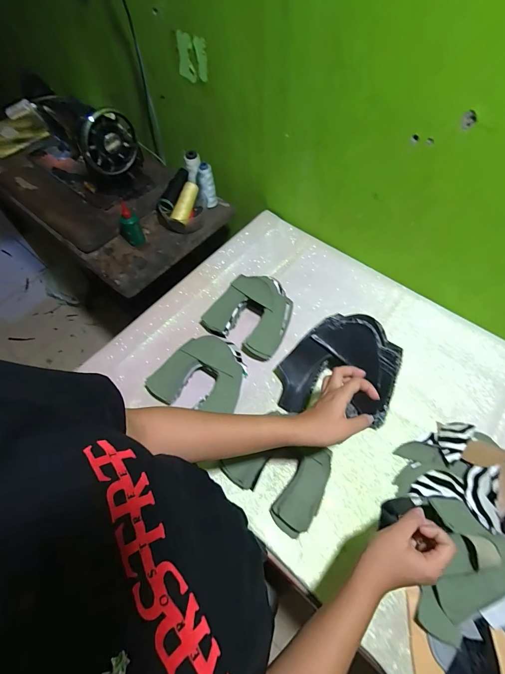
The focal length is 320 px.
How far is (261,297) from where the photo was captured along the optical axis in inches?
25.69

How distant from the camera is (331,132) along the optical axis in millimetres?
634

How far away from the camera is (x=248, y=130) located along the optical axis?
92.1 centimetres

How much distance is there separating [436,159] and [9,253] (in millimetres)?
1972

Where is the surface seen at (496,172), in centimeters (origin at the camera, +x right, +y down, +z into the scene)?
(36.9, -24.8, 48.4)

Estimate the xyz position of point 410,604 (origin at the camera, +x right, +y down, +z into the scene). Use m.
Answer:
(0.224, 0.380, 0.454)

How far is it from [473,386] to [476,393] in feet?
0.043

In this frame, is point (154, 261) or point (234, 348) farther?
point (154, 261)

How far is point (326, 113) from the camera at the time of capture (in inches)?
24.40

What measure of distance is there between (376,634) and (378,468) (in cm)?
22.1

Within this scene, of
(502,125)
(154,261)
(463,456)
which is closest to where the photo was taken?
(502,125)

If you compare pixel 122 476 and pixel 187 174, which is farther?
pixel 187 174

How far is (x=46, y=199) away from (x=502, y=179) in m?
1.006

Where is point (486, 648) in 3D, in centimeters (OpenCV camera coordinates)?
(30.7, 40.9, 42.0)

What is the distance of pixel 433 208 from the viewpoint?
1.930 ft

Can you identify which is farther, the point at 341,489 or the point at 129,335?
the point at 129,335

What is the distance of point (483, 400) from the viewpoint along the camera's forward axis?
0.604m

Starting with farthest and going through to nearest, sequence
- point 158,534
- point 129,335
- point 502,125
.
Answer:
point 129,335 → point 502,125 → point 158,534

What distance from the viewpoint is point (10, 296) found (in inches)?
62.75

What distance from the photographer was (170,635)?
171 mm

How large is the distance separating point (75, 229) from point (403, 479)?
90.9 centimetres

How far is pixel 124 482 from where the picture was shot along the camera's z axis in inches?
8.09

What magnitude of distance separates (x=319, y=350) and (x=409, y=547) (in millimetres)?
315
